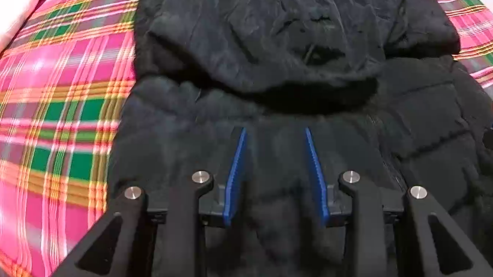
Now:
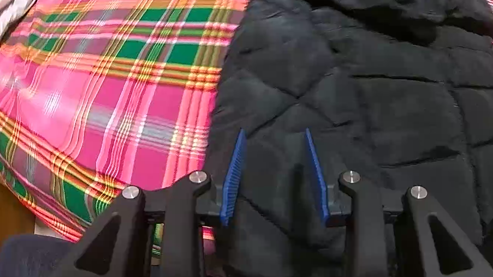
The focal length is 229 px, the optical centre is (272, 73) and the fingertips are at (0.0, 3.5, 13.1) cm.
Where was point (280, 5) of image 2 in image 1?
[157, 101]
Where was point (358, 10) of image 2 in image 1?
[254, 93]
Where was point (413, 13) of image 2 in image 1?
[336, 81]
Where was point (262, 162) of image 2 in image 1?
out of view
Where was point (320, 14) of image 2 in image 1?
[206, 107]
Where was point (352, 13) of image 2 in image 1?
[248, 95]
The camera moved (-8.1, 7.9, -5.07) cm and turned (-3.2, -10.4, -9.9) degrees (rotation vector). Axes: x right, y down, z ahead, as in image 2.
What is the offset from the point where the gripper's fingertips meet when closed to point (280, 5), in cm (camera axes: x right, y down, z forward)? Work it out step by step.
In image 1: (157, 101)
Lens distortion: too large to triangulate
Estimated depth ~ 26.1 cm
Right of the camera ~ 0.9 cm
Down from the camera ~ -8.0 cm
Offset = (right, down, depth) - fingertips = (0.9, -8.0, 26.1) - (0.0, 3.5, 13.1) = (0.9, -11.5, 13.0) cm
Between the fingers? no
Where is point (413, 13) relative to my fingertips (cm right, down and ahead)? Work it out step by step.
In image 1: (336, 81)
Lens distortion: too large to triangulate
Estimated depth ~ 23.1 cm
Right of the camera ~ 16.9 cm
Down from the camera ~ -7.1 cm
Offset = (right, down, depth) - fingertips = (16.9, -7.1, 23.1) - (0.0, 3.5, 13.1) = (16.9, -10.6, 10.0) cm
Between the fingers? no
